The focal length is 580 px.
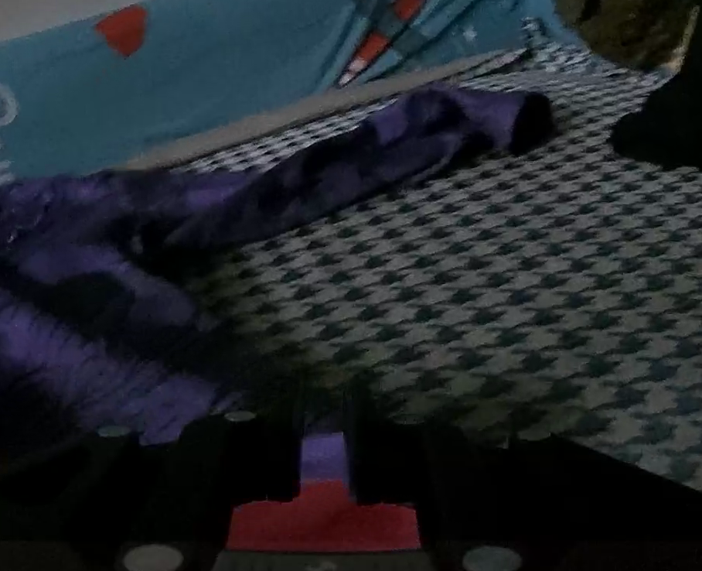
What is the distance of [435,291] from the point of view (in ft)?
1.064

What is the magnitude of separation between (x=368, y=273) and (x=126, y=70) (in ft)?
1.196

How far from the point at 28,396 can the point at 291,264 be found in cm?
18.4

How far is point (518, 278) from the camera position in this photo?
322 mm

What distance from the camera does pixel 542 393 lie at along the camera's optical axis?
9.85 inches

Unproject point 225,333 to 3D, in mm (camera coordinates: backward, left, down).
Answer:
(-315, 70, 27)

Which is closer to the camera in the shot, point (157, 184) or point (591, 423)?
point (591, 423)

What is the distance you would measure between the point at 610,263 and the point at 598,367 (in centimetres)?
8.7

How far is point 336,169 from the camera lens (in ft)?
1.378

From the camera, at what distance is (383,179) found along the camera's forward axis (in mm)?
421

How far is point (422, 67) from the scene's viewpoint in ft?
2.144

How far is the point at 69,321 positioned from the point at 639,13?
1.899 ft

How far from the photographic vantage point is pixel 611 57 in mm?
546

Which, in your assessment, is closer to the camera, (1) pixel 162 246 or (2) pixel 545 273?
(2) pixel 545 273

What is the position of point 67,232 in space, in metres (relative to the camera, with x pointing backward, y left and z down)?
(-0.400, 0.215, -0.039)

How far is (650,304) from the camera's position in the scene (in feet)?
0.931

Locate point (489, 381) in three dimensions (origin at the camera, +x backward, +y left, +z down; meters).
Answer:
(-0.262, -0.065, 0.045)

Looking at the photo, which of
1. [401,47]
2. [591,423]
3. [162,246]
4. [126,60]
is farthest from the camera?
[401,47]

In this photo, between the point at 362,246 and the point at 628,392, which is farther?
the point at 362,246

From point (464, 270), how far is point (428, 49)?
16.52 inches

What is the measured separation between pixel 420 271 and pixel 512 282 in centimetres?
5.6

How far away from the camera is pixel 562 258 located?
0.331 meters

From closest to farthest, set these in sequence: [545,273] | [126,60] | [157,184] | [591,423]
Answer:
[591,423] < [545,273] < [157,184] < [126,60]
